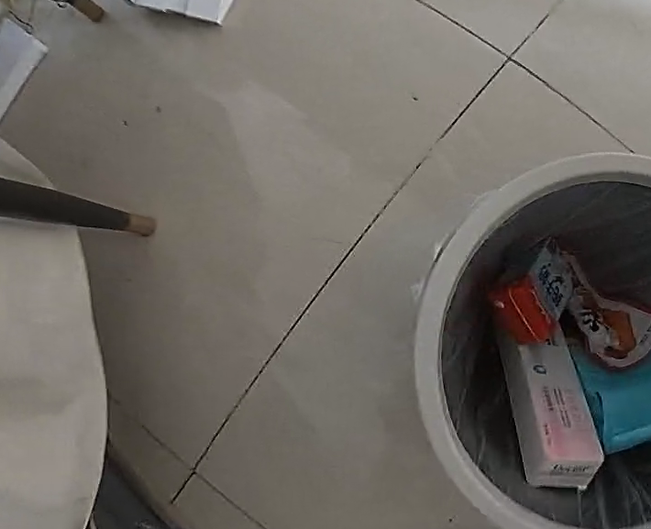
Distance of point x=528, y=274 from the lens? Measure in inches. Round it. Say it as you would aloud. -> Sixteen inches
how far away is point x=528, y=274 from point x=18, y=255
Measure in inches. Round it. Say it as you would aloud. -> Seventeen inches
Is the distance from the camera to point x=148, y=434 greater than the distance to point x=17, y=223? Yes or no? -> Yes
Please determine how far apart point x=415, y=71 and point x=17, y=223 are. Measure in inches. Round it. Say it as you would aloud. -> Eighteen inches
For my depth test, please say which of point x=612, y=141 and point x=18, y=255 is the farther object. -> Point x=612, y=141
So is point x=205, y=224 further from the camera than 20 inches, would you say? Yes or no? -> Yes
How much distance lies between point x=205, y=224 and point x=148, y=434, point to point? Measure in inches. Round it. Say it as you would aloud. -> Eleven inches
Determine whether point x=415, y=71 is positioned at a distance of less than 10 inches from the camera. Yes or no? -> No
